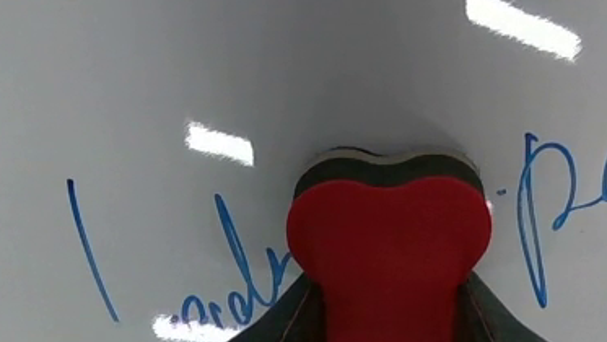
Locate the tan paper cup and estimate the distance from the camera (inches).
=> I'd need a view that shows the tan paper cup, and this one doesn't.
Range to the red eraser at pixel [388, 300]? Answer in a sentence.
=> It's about 5.0in away.
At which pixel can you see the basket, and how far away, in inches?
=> This photo doesn't show any basket.
